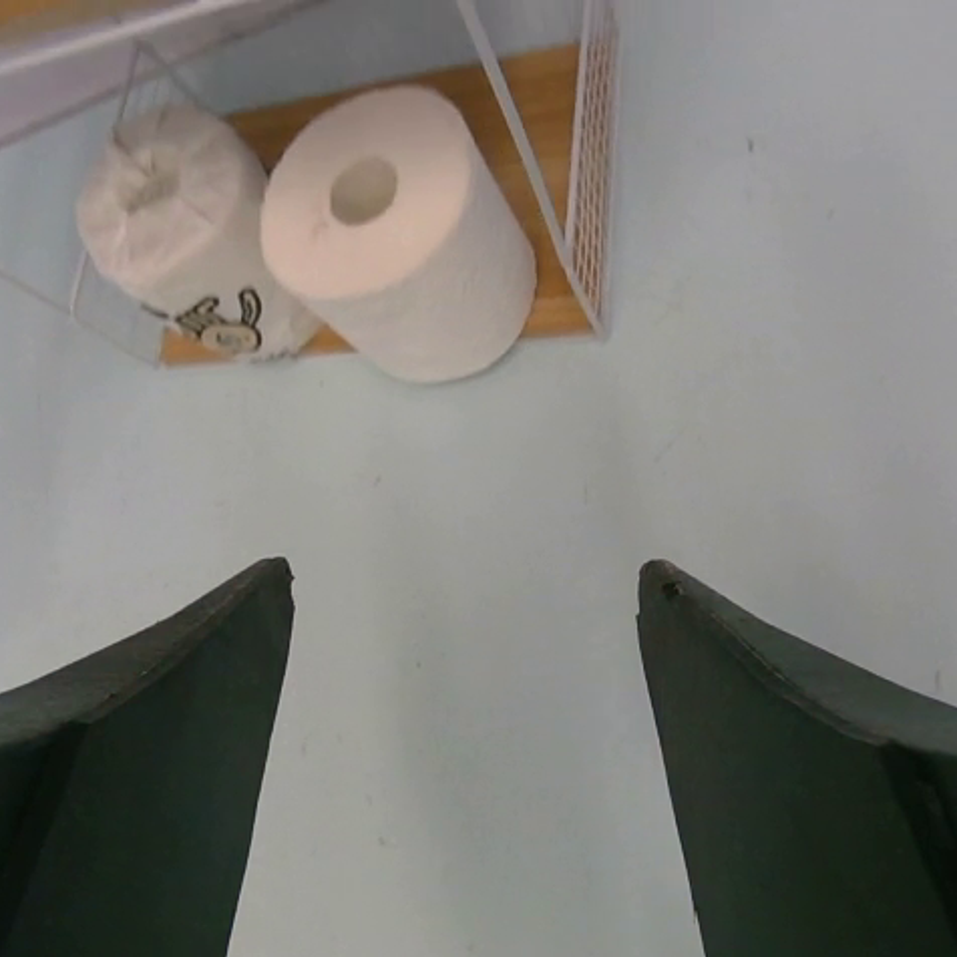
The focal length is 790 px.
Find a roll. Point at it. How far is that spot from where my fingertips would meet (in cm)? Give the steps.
Where the fingertips would meet: at (457, 569), depth ≈ 14.9 cm
Roll: at (393, 232), depth ≈ 34.1 cm
Ahead = object depth - fingertip depth = 34.1 - 14.9 = 19.2 cm
Right of the fingertips ≈ -3.0 cm
Down from the fingertips ≈ -12.4 cm
Straight-line distance = sqrt(ahead^2 + right^2 + down^2) = sqrt(19.2^2 + (-3.0)^2 + (-12.4)^2) = 23.1 cm
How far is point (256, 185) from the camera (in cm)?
39.8
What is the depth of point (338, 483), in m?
0.45
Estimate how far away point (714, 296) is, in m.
0.41
